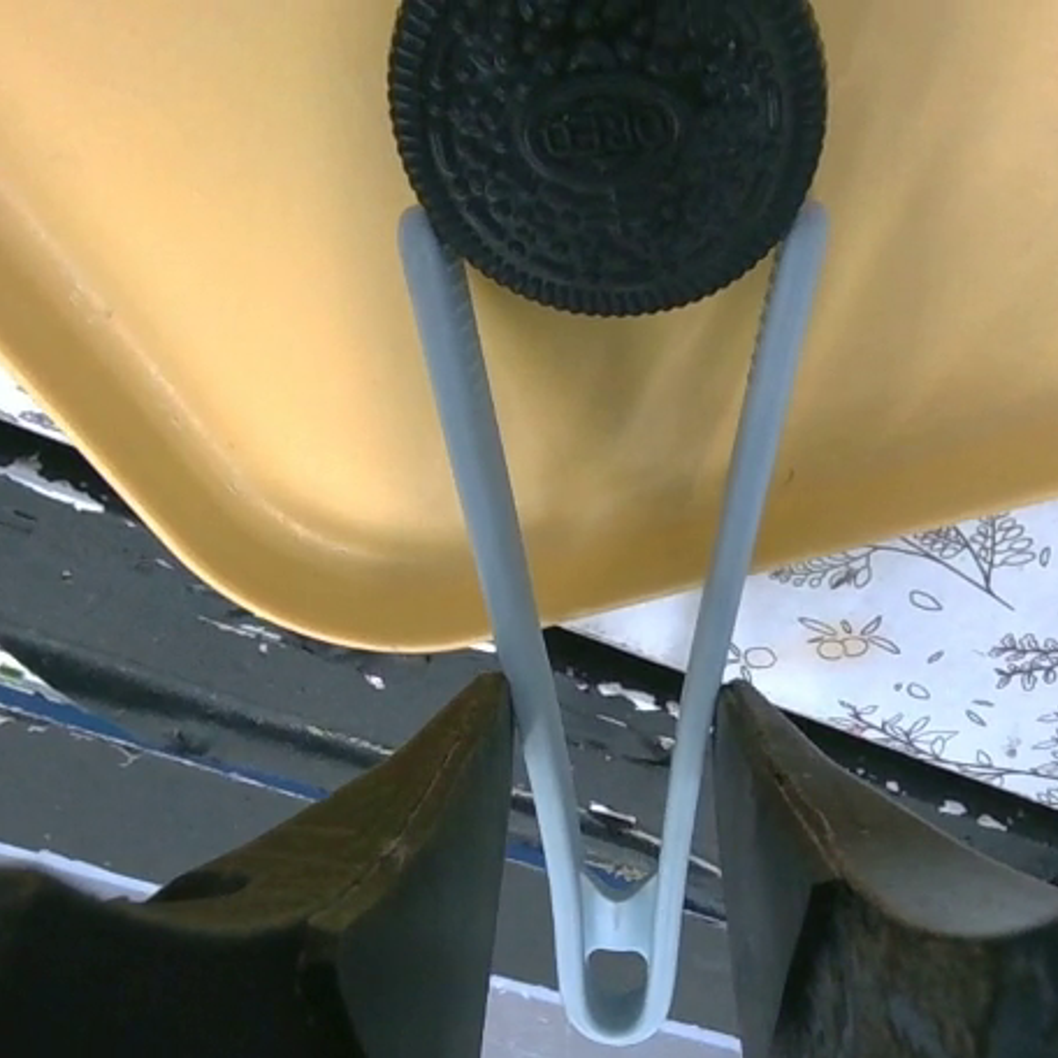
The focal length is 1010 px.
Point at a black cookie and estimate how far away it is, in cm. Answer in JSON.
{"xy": [611, 121], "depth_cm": 9.7}
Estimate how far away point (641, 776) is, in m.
0.205
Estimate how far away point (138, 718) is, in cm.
20.1
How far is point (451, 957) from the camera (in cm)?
9.2
